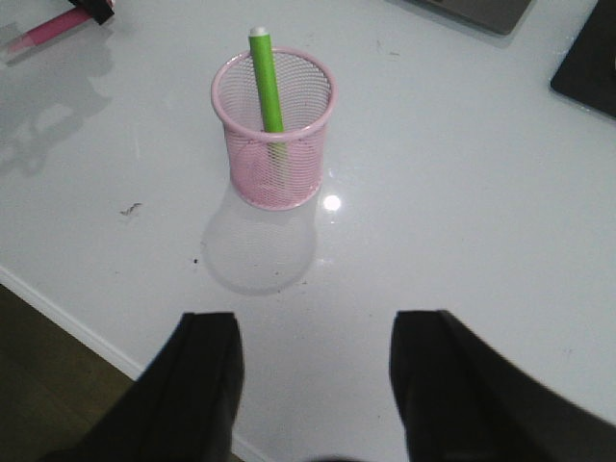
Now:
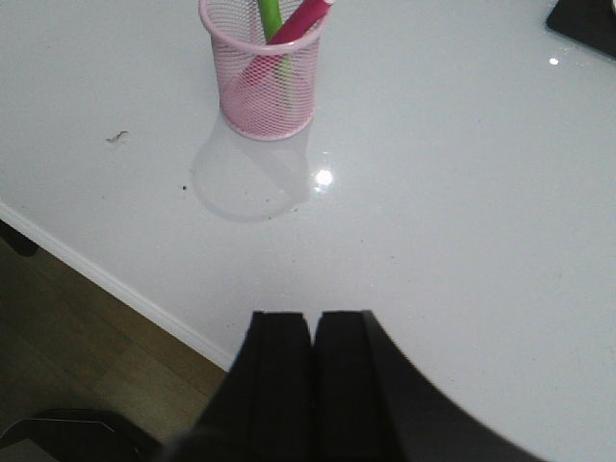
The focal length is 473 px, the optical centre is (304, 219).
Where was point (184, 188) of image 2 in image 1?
[195, 261]
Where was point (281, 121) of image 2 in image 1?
[290, 194]
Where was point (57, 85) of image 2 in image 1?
[72, 156]
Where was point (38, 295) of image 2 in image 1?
[49, 332]
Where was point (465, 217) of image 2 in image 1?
[473, 288]
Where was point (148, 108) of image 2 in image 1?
[160, 178]
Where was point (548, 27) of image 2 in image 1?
[553, 89]
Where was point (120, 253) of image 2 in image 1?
[132, 330]
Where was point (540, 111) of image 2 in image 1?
[545, 176]
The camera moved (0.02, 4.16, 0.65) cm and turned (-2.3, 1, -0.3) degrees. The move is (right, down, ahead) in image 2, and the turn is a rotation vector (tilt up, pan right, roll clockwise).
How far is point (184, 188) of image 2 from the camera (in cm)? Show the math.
Same point in image 1: (195, 261)
Lens distortion: small
Corrected for the turn = (195, 261) rotated by (2.3, -1, 0.3) degrees = (186, 241)
Disparity in y = 241 - 188 = 53 px
Pixels from centre = 241 - 219 = 22 px
Depth = (focal length * move down - pixels from centre * move ahead) / disparity = (473 * 4.16 - 22 * 0.65) / 53 = (1967.68 - 14.3) / 53 = 1953.38 / 53 = 36.9 cm
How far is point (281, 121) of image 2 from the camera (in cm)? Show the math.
Same point in image 1: (290, 194)
Lens distortion: small
Corrected for the turn = (290, 194) rotated by (2.3, -1, 0.3) degrees = (282, 175)
Disparity in y = 175 - 121 = 54 px
Pixels from centre = 175 - 219 = -44 px
Depth = (focal length * move down - pixels from centre * move ahead) / disparity = (473 * 4.16 - (-44) * 0.65) / 54 = (1967.68 - (-28.6)) / 54 = 1996.28 / 54 = 37.0 cm
